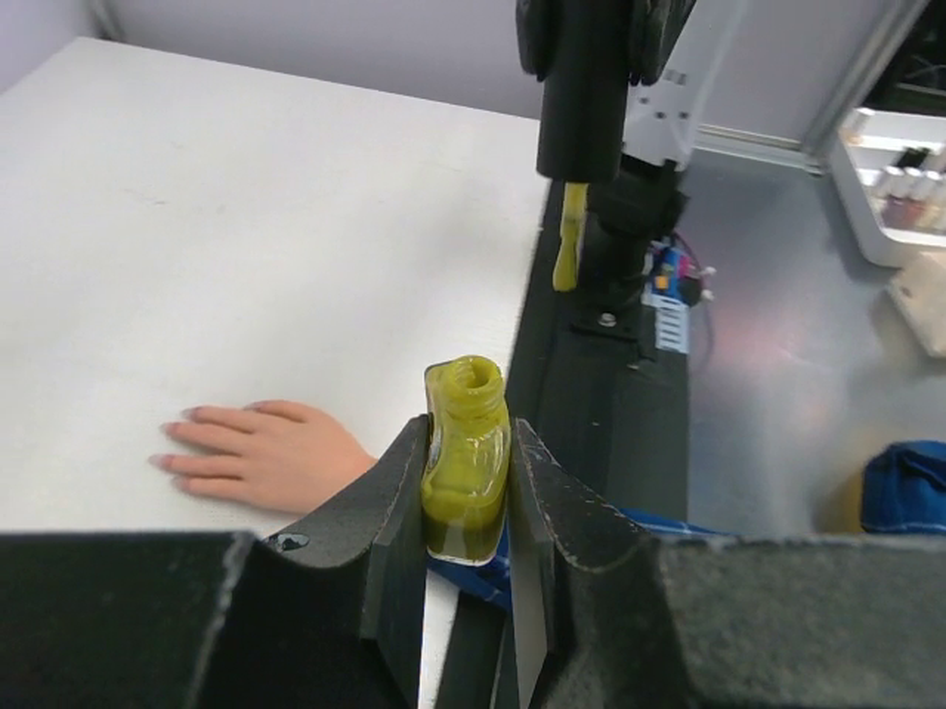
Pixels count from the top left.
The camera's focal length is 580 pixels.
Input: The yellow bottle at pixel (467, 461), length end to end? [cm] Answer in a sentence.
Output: Lengthwise, the yellow bottle at pixel (467, 461) comes in at around 4.5cm.
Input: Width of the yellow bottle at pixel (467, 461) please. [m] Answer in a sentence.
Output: The width across the yellow bottle at pixel (467, 461) works out to 0.016m.
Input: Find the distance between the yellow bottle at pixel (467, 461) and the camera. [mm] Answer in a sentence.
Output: The range from the camera to the yellow bottle at pixel (467, 461) is 117mm.
